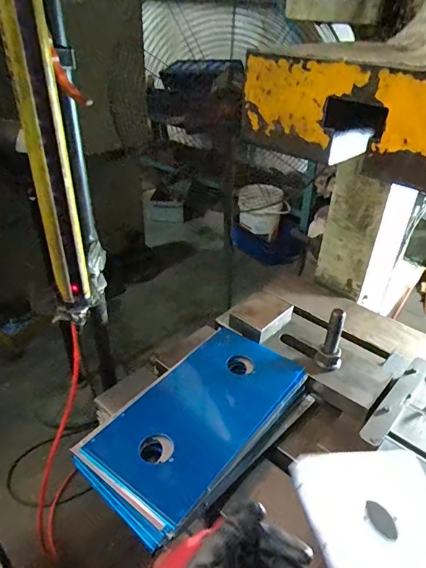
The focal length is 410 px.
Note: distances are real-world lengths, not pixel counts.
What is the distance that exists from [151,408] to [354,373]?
0.299m

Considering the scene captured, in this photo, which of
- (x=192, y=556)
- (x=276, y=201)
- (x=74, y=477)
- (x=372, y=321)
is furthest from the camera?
(x=276, y=201)

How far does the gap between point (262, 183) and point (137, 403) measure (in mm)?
2263

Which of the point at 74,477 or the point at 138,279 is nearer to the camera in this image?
the point at 74,477

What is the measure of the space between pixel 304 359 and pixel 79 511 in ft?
3.752

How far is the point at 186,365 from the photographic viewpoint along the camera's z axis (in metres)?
0.581

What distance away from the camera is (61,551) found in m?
1.309

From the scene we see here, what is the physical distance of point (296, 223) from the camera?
2764 mm

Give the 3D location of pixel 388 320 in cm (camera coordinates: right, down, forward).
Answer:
(34.7, 7.3, 79.2)

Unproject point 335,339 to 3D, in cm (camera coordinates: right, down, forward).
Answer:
(17.9, 8.1, 58.5)

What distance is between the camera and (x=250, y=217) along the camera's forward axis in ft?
8.412

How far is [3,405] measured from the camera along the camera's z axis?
145.7 cm

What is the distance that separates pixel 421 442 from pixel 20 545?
134.0cm

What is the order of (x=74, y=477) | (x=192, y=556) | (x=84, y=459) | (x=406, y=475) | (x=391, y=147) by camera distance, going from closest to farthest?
(x=391, y=147), (x=192, y=556), (x=406, y=475), (x=84, y=459), (x=74, y=477)

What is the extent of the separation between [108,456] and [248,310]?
30.7 cm

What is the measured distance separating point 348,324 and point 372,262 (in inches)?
5.99

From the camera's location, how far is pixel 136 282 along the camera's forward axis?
2245mm

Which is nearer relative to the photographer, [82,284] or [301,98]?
[301,98]

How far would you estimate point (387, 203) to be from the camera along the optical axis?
740mm

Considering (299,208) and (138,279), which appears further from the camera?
(299,208)

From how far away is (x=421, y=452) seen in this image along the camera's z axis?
1.590 feet

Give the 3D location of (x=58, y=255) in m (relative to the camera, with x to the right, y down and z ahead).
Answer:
(-0.197, -0.036, 0.535)

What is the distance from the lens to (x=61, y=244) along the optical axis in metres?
0.515
